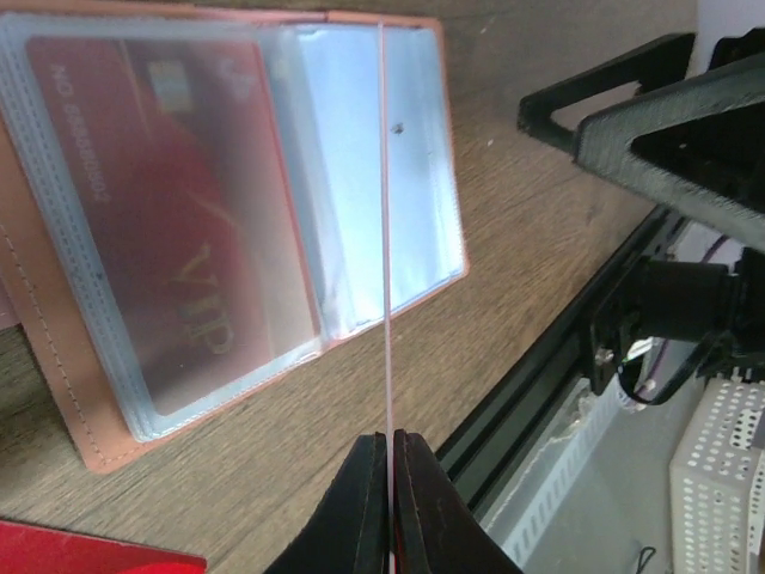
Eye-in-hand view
Input: Let me know the length of the red chip card near <163, 122>. (in m)
Output: About 0.087 m.
Input: Could you tell me whether the red chip card near <163, 122> would fit into a gap 0.024 m wide? (yes/no)
Output: No.
Input: Checking: how far is the card holder near <206, 191> from my camera right now? (in m)
Output: About 0.120 m.
